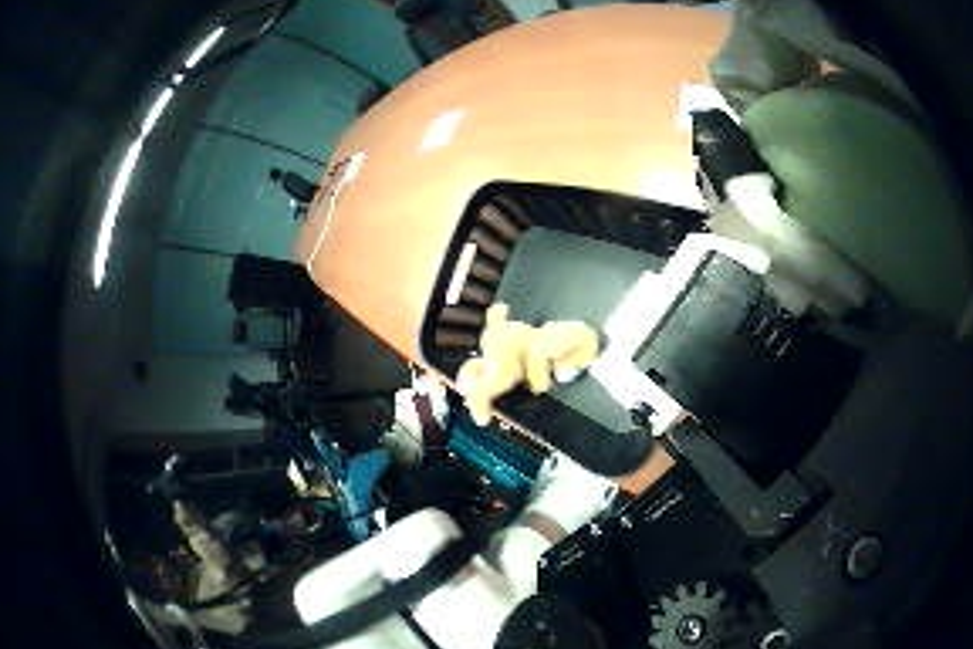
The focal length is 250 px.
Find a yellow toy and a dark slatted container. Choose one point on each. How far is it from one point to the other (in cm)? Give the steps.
Yellow toy: pixel (521, 356), depth: about 32.0 cm
Dark slatted container: pixel (549, 275), depth: about 43.3 cm
Offset in the image plane: about 14.8 cm
Depth offset = 43.3 - 32.0 = 11.3 cm
Total distance = sqrt(offset in the image plane^2 + depth offset^2) = sqrt(14.8^2 + 11.3^2) = 18.6 cm
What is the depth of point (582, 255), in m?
0.40
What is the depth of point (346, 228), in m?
0.96
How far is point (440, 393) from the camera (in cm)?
123.4
